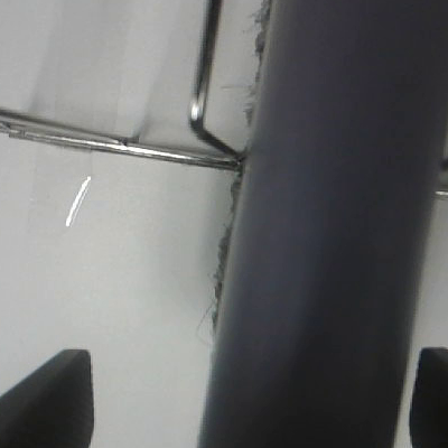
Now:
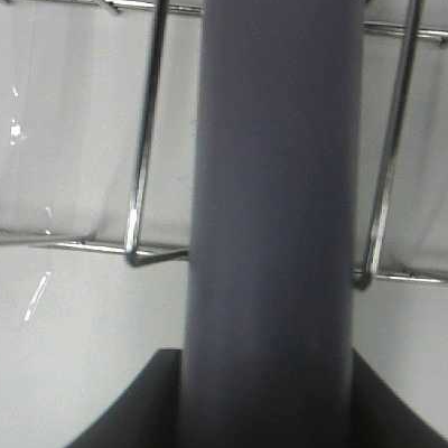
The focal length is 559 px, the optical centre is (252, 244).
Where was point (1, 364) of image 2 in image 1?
[42, 269]
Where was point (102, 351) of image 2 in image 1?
[143, 261]
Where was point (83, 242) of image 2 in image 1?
[125, 143]
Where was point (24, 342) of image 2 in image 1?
[64, 248]
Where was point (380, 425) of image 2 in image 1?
on the gripper
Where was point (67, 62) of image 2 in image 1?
out of view
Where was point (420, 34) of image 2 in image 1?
out of view
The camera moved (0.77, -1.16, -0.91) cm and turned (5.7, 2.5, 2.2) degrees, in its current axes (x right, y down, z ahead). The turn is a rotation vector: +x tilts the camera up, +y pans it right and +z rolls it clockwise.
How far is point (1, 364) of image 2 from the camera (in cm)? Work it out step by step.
Same point in image 1: (42, 269)
Lens distortion: small
Corrected for the turn = (42, 269) rotated by (-5.7, -2.5, -2.2) degrees = (14, 335)
Disparity in y = 335 − 364 = -29 px
Pixels from centre = 335 − 244 = 91 px
Depth = (focal length × move down − pixels from centre × move ahead) ÷ disparity = (559 × (-1.16) − 91 × (-0.91)) ÷ (-29) = (-648.44 − (-82.81)) ÷ (-29) = -565.63 ÷ (-29) = 19.5 cm
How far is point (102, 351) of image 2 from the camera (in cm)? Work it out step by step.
Same point in image 1: (143, 261)
Lens distortion: small
Corrected for the turn = (143, 261) rotated by (-5.7, -2.5, -2.2) degrees = (118, 322)
Disparity in y = 322 − 351 = -29 px
Pixels from centre = 322 − 244 = 78 px
Depth = (focal length × move down − pixels from centre × move ahead) ÷ disparity = (559 × (-1.16) − 78 × (-0.91)) ÷ (-29) = (-648.44 − (-70.98)) ÷ (-29) = -577.46 ÷ (-29) = 19.9 cm
